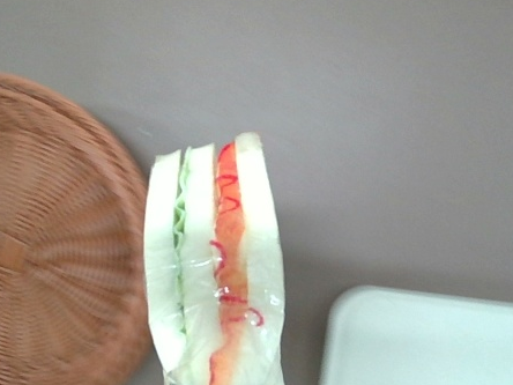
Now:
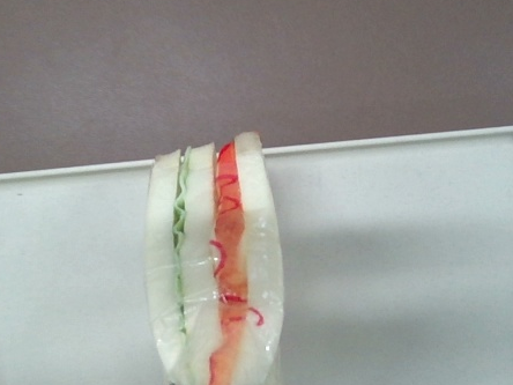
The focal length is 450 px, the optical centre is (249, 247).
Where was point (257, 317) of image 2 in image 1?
moved
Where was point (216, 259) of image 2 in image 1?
moved
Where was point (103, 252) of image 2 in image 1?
[435, 348]
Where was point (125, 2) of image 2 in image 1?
[500, 197]
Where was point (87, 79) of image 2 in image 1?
[460, 237]
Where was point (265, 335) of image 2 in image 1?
moved
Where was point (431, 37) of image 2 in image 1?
out of view
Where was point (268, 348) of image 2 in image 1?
moved
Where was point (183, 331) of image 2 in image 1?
moved
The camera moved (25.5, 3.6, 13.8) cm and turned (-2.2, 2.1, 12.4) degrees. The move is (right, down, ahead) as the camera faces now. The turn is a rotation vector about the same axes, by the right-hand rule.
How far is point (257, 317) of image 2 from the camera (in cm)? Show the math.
In image 1: it moved, so can't triangulate
Depth by eye ≈ 14.1 cm
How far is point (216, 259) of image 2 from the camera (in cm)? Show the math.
In image 1: it moved, so can't triangulate
Depth by eye ≈ 15.1 cm
